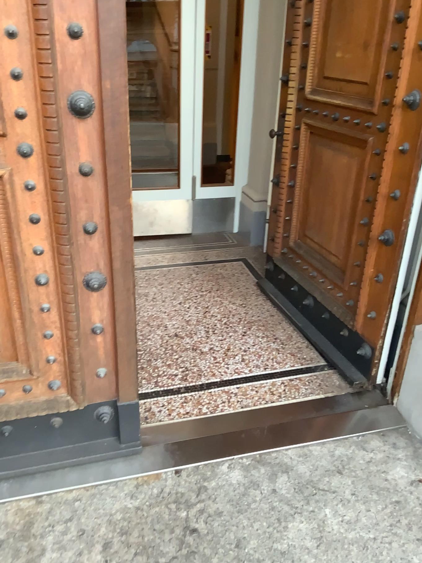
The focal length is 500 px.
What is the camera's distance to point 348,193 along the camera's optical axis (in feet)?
7.80

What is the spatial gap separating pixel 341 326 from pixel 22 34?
194 cm

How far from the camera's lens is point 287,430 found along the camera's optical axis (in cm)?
215

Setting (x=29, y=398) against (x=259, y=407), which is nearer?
(x=29, y=398)

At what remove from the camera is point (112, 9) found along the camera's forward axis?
4.33ft

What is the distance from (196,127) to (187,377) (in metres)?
2.18

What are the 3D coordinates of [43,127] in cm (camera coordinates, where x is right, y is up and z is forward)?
(-49, 45, 143)

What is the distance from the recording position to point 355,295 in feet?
7.93

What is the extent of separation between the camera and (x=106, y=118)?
56.1 inches

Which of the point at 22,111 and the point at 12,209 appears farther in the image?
the point at 12,209

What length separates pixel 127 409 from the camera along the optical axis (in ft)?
6.44

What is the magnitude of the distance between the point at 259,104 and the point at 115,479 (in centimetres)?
301

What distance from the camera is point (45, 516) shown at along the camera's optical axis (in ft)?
5.72

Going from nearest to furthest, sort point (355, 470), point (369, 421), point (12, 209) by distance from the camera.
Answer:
point (12, 209)
point (355, 470)
point (369, 421)

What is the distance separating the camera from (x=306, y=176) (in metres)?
2.79

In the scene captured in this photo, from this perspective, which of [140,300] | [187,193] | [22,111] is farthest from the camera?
[187,193]

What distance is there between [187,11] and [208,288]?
1978 mm

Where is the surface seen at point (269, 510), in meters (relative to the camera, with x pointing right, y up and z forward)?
(0.21, -0.82, 1.80)

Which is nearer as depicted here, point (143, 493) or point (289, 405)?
point (143, 493)

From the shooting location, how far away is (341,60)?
234cm

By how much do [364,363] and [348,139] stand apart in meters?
1.07

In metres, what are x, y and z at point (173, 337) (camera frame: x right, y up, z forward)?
(-0.21, -0.32, 2.81)

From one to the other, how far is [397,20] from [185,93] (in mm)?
2058
